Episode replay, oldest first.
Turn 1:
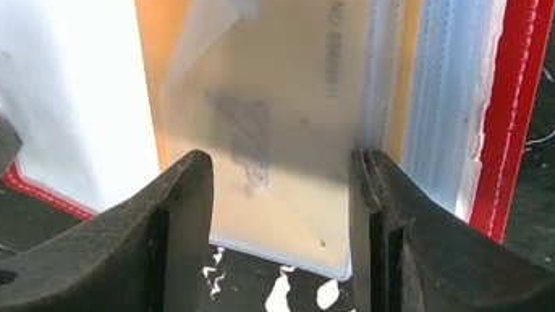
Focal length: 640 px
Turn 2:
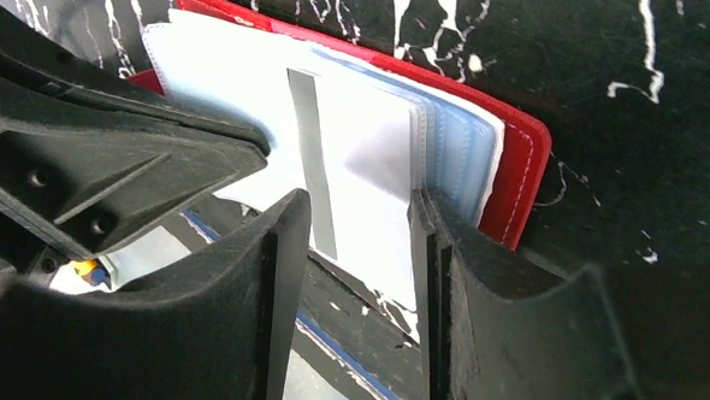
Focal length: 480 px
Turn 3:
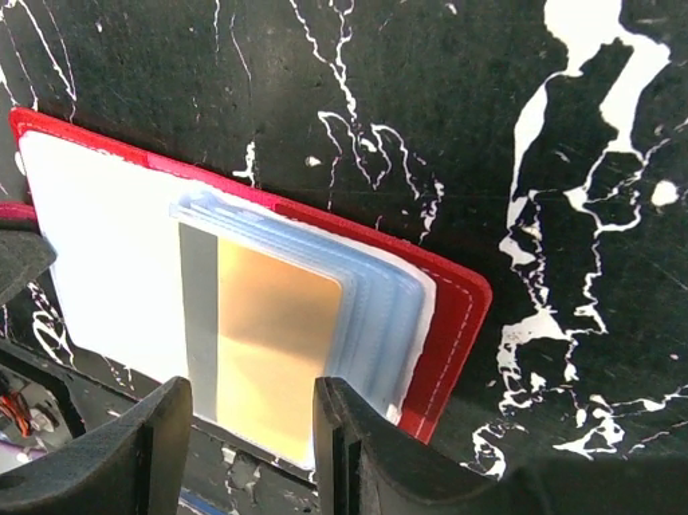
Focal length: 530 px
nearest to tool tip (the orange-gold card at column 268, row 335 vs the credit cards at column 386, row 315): The orange-gold card
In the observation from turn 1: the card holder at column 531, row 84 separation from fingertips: 6.0 centimeters
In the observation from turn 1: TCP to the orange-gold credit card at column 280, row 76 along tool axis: 1.3 centimeters
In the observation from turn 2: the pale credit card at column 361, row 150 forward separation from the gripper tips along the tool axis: 1.5 centimeters
